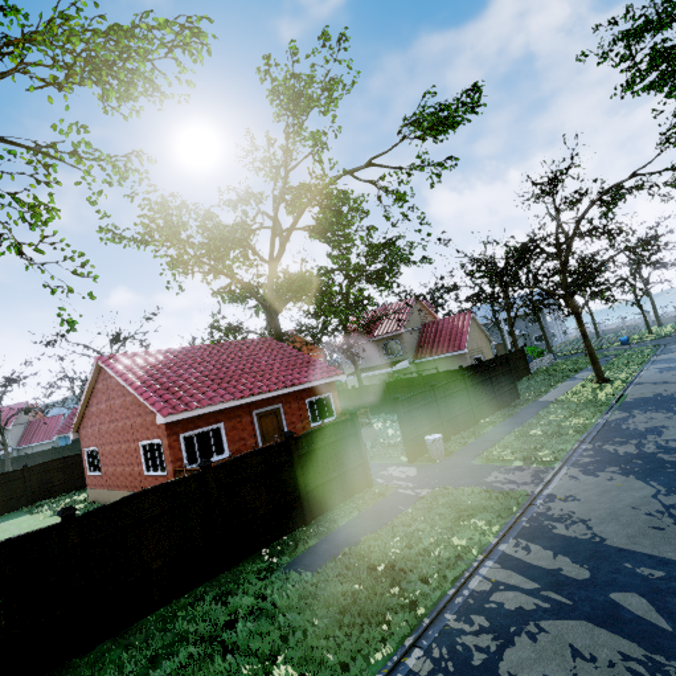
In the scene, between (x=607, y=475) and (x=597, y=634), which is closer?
(x=597, y=634)

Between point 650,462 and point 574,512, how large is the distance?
148 inches

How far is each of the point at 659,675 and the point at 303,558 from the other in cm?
682

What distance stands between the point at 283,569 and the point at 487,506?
5.20 m

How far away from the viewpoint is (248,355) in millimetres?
22971

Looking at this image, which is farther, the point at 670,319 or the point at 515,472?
the point at 670,319

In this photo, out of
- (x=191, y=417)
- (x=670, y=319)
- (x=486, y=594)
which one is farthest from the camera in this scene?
(x=670, y=319)

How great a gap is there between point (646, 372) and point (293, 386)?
22.0 meters

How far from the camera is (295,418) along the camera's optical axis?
20.9 m

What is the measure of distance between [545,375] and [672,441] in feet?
71.4

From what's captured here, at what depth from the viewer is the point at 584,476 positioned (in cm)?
1187

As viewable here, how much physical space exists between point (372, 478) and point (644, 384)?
16.9m

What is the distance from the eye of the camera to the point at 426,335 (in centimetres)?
4191

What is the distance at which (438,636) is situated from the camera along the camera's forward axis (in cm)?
664

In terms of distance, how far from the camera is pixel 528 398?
25.5 m

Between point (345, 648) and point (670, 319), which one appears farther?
point (670, 319)

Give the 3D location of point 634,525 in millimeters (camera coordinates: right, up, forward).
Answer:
(5743, -3645, 8712)

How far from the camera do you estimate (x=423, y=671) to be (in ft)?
19.7

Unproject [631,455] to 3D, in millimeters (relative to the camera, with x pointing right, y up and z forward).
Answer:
(8362, -3348, 12718)

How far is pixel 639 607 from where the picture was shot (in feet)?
20.9

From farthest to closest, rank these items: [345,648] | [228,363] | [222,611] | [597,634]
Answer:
[228,363], [222,611], [345,648], [597,634]

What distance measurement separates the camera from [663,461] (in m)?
11.8

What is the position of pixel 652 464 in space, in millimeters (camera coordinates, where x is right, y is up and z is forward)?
(8203, -3304, 11674)
